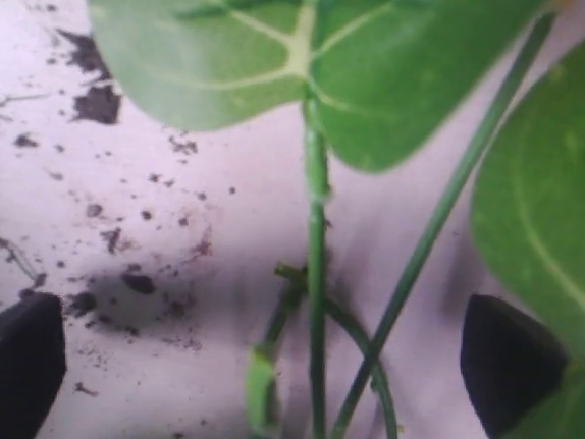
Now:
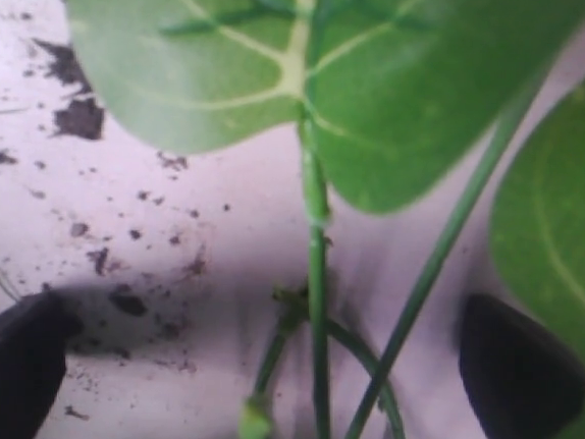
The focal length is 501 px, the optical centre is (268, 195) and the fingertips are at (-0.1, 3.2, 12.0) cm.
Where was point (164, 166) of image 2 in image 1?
[175, 150]
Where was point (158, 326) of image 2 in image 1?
[166, 304]
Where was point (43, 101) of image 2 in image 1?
[64, 87]
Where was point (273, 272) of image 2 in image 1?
[275, 253]
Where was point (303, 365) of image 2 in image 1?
[300, 344]
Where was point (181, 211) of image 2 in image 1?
[190, 193]
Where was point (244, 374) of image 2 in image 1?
[246, 352]
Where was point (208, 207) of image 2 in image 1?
[215, 190]
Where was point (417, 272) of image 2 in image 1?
[410, 252]
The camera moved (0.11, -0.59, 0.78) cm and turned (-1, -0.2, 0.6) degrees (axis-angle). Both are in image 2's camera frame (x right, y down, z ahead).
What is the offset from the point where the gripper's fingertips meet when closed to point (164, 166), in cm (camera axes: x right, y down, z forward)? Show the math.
Same point in image 1: (175, 150)
Lens distortion: small
Without the rotation = (175, 150) rotated by (1, 0.2, -0.6) degrees = (176, 142)
Parallax in y = 142 - 166 = -24 px
Pixels from centre = 142 - 195 = -53 px
Depth = (focal length * move down - pixels from centre * move ahead) / parallax = (501 * (-0.59) - (-53) * 0.78) / (-24) = (-295.59 - (-41.34)) / (-24) = -254.25 / (-24) = 10.6 cm
Right of the camera = (x - centre x) * depth / focal length = (164 - 268) * 10.6 / 501 = -2.2 cm
Down from the camera = (y - centre y) * depth / focal length = (166 - 195) * 10.6 / 501 = -0.6 cm
From the fingertips = (right, down, depth) - fingertips = (-2.2, -0.6, 10.6) - (-0.1, 3.2, 12.0) = (-2.1, -3.8, -1.4) cm
Between the fingers? no
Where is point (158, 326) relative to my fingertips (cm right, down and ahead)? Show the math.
Same point in image 1: (166, 304)
Lens distortion: small
Without the rotation = (166, 304) rotated by (1, 0.2, -0.6) degrees = (169, 296)
Parallax in y = 296 - 326 = -30 px
Pixels from centre = 296 - 195 = 101 px
Depth = (focal length * move down - pixels from centre * move ahead) / parallax = (501 * (-0.59) - 101 * 0.78) / (-30) = (-295.59 - 78.78) / (-30) = -374.37 / (-30) = 12.5 cm
Right of the camera = (x - centre x) * depth / focal length = (158 - 268) * 12.5 / 501 = -2.7 cm
Down from the camera = (y - centre y) * depth / focal length = (326 - 195) * 12.5 / 501 = 3.3 cm
From the fingertips = (right, down, depth) - fingertips = (-2.7, 3.3, 12.5) - (-0.1, 3.2, 12.0) = (-2.6, 0.1, 0.5) cm
Between the fingers? maybe
